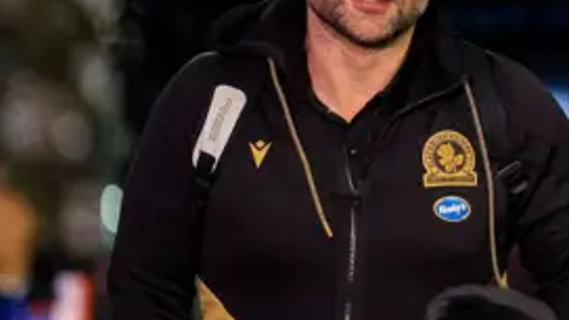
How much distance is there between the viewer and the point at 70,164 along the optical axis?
35.0 meters

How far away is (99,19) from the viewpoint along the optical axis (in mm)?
27147

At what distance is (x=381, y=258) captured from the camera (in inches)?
143

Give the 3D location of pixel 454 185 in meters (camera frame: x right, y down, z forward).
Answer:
(0.27, 0.04, 3.65)

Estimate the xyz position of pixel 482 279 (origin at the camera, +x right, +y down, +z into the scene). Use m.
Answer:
(0.31, 0.19, 3.67)

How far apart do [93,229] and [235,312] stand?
107ft

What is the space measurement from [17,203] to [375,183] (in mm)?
4726

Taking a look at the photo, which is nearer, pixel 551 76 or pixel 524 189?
pixel 524 189

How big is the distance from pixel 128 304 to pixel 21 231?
445 centimetres

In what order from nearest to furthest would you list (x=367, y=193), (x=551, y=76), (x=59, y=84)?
1. (x=367, y=193)
2. (x=551, y=76)
3. (x=59, y=84)

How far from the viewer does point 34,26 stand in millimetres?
27038

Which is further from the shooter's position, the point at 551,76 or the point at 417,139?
the point at 551,76

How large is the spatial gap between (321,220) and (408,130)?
202 mm

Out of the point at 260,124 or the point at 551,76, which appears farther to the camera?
the point at 551,76

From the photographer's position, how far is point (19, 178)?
103ft

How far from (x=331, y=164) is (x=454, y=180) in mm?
195

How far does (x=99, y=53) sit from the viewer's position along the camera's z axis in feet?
94.9

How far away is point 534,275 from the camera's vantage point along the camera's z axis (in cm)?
374

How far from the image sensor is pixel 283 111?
146 inches

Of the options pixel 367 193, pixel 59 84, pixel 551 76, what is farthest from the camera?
pixel 59 84

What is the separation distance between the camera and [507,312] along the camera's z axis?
3602mm

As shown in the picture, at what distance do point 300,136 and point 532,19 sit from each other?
4.40 feet

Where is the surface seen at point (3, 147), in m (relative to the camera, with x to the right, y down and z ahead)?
(-4.92, -0.22, 41.37)
